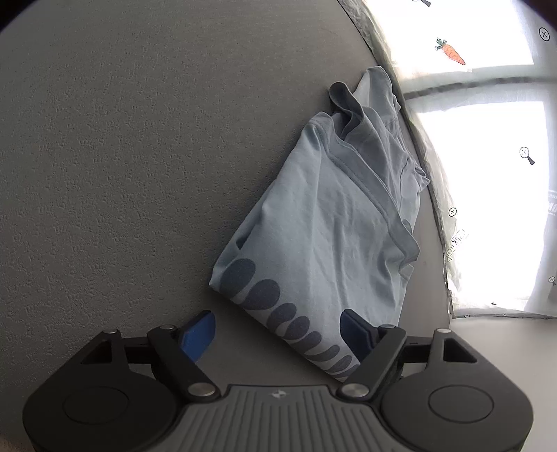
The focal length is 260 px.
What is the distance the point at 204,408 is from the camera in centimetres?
5.2

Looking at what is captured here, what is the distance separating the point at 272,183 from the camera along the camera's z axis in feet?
0.56

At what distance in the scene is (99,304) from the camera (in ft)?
0.34

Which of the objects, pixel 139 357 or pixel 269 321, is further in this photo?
pixel 269 321

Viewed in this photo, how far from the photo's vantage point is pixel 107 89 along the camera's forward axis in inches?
3.91

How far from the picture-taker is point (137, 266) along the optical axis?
12.0cm

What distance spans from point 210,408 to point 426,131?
64.5 centimetres

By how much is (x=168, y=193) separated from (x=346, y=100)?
225mm

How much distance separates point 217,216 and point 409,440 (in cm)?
14.8

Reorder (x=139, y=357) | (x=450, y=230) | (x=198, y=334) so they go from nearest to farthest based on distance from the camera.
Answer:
(x=139, y=357), (x=198, y=334), (x=450, y=230)

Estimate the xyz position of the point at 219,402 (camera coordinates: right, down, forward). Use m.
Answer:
(-0.014, 0.036, 0.055)

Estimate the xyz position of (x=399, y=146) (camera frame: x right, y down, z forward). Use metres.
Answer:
(0.181, -0.159, 0.335)

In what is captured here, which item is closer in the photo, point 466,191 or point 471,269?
point 466,191

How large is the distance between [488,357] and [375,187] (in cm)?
92.0

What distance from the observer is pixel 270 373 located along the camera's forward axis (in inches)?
7.28

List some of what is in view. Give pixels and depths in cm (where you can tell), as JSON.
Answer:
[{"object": "bright white sheet", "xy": [487, 173], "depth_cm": 44.8}, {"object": "light blue T-shirt", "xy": [323, 226]}]

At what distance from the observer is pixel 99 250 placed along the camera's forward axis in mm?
105

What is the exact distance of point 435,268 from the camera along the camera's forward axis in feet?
2.02
